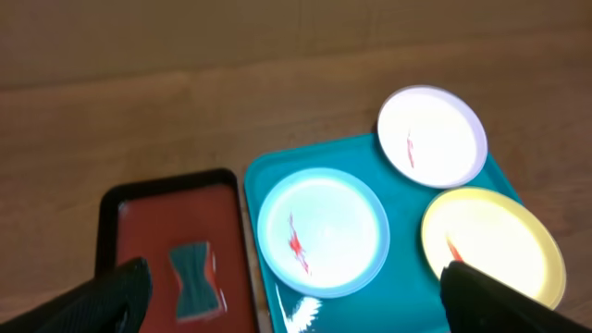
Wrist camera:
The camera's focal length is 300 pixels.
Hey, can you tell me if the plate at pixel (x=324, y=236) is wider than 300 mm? No.
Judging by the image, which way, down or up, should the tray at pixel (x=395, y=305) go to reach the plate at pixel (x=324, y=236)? Up.
